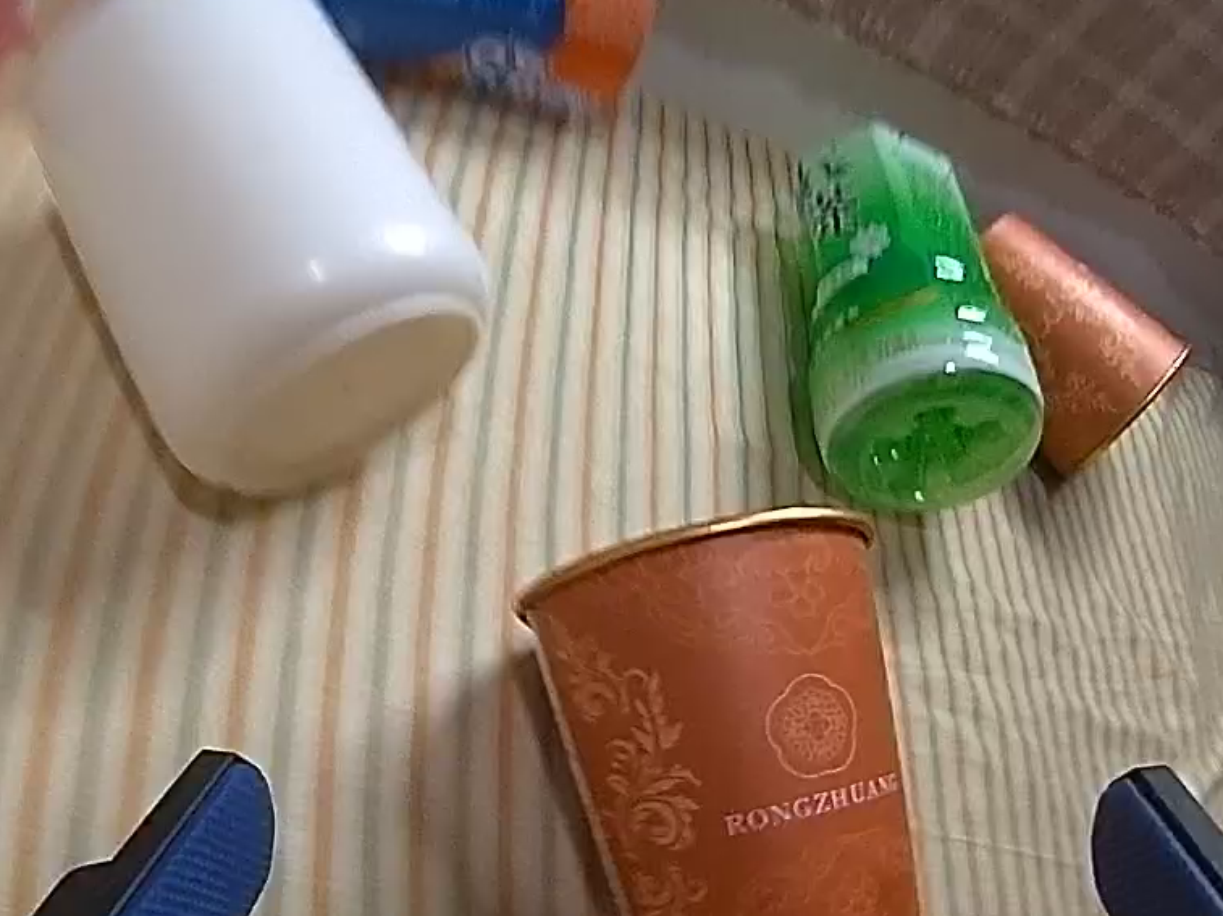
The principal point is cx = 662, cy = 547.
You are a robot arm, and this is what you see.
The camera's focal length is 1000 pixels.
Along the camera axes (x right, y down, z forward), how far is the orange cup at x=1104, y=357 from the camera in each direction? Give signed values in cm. [14.9, -4.6, 31.6]
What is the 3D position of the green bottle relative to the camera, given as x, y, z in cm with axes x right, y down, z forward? [6.8, -2.4, 25.9]
